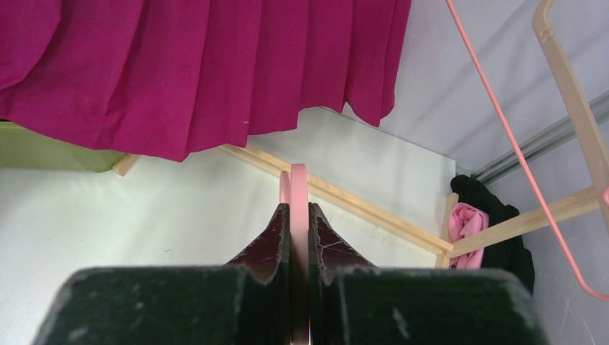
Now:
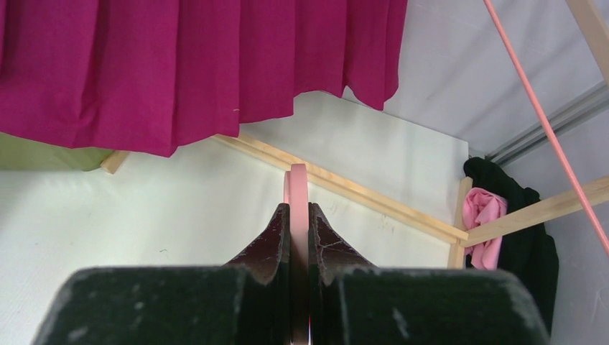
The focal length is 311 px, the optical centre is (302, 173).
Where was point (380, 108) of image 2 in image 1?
[377, 125]
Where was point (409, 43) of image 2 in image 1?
[404, 68]
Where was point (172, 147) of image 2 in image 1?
[185, 153]
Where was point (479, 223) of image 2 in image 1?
[463, 235]
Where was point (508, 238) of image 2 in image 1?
[489, 249]
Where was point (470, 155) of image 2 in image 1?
[457, 173]
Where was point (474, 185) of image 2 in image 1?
[460, 200]
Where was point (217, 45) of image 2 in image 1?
[236, 64]
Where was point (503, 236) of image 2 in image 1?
[485, 248]
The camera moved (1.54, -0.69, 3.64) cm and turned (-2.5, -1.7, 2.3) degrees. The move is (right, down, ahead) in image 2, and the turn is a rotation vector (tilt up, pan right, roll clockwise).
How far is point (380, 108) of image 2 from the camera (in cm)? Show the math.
Match in image 1: (377, 125)
Lens distortion: small
With the camera's turn undone = (377, 125) rotated by (2.5, 1.7, -2.3) degrees = (385, 107)
Shift in x = 385 − 380 = 5 px, too small to triangulate
Depth ≈ 48.4 cm
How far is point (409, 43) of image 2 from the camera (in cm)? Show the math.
Match in image 1: (404, 68)
Lens distortion: small
With the camera's turn undone = (404, 68) rotated by (2.5, 1.7, -2.3) degrees = (411, 47)
Shift in y = 47 − 43 = 4 px, too small to triangulate
Depth ≈ 51.3 cm
